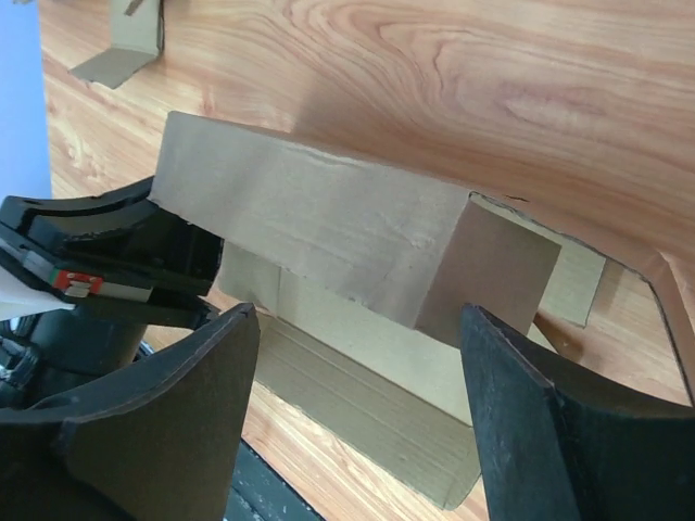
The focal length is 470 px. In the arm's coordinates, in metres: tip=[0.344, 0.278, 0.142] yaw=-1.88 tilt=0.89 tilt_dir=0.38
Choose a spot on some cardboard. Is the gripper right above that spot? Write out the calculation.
Cardboard: pixel (137, 26)
Where the gripper would land: (364, 303)
Error right in the picture ≈ -0.322 m
Error up in the picture ≈ 0.154 m
Picture right, in the arm's axes = (cos(yaw), sin(yaw)) = (cos(-1.88), sin(-1.88)) = (-0.304, -0.953)
Picture up, in the arm's axes = (-sin(yaw), cos(yaw)) = (0.953, -0.304)
Move = error right × picture right + error up × picture up = -0.322 × (-0.304, -0.953) + 0.154 × (0.953, -0.304) = (0.245, 0.260) m
Goal = tip + move = (0.344, 0.278) + (0.245, 0.260) = (0.589, 0.538) m
Length of the move = √(0.245² + 0.260²) = 0.357 m
Lined up (within 0.02 m)? 0.357 ≥ 0.02, so no
